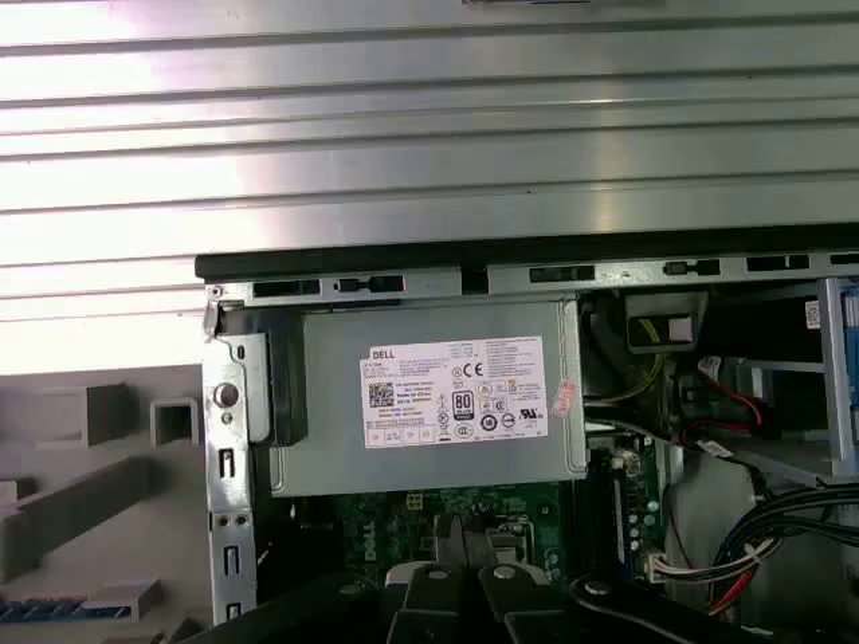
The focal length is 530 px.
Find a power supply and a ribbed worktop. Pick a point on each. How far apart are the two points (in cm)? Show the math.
Power supply: at (430, 395), depth ≈ 22.4 cm
Ribbed worktop: at (403, 122), depth ≈ 38.5 cm
Gap in the image plane ≈ 17.8 cm
Depth gap = 38.5 − 22.4 = 16.1 cm
Straight-line distance = √(gap in the image plane² + depth gap²) = √(17.8² + 16.1²) = 24.0 cm
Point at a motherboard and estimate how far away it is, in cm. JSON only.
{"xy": [403, 515], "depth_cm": 36.2}
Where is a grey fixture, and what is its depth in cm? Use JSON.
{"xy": [93, 495], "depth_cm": 30.7}
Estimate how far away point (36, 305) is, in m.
0.38
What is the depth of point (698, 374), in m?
0.32
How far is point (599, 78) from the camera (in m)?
0.39
